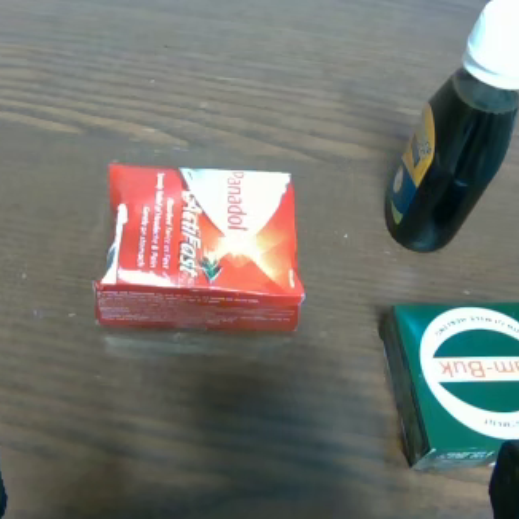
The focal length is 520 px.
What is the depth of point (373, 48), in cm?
37.3
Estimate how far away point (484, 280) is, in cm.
25.9
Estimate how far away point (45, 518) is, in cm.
18.3
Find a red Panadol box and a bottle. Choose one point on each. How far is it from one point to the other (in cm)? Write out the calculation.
Red Panadol box: pixel (201, 257), depth ≈ 21.3 cm
Bottle: pixel (456, 152), depth ≈ 21.9 cm
Offset across the image ≈ 11.7 cm
Depth offset = 21.9 − 21.3 = 0.6 cm
Total distance = √(offset across the image² + depth offset²) = √(11.7² + 0.6²) = 11.7 cm
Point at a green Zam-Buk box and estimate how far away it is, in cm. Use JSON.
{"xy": [483, 395], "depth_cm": 19.6}
